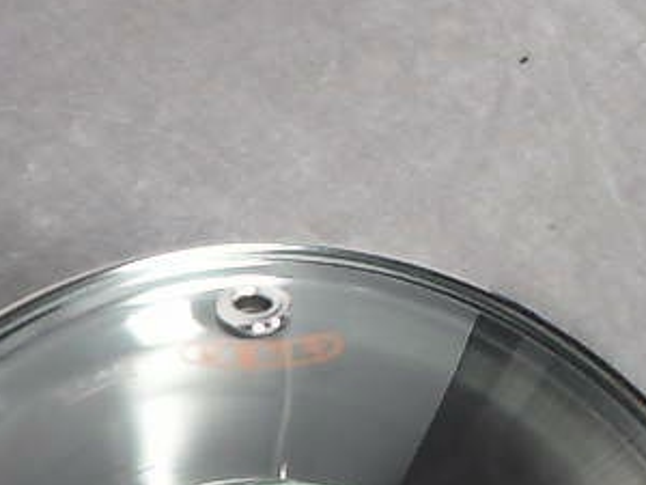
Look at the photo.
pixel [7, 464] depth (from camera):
7 in.
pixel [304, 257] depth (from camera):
7 in.
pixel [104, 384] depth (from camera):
7 in.
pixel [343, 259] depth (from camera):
7 in.
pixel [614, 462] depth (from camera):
7 in.
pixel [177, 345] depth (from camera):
7 in.
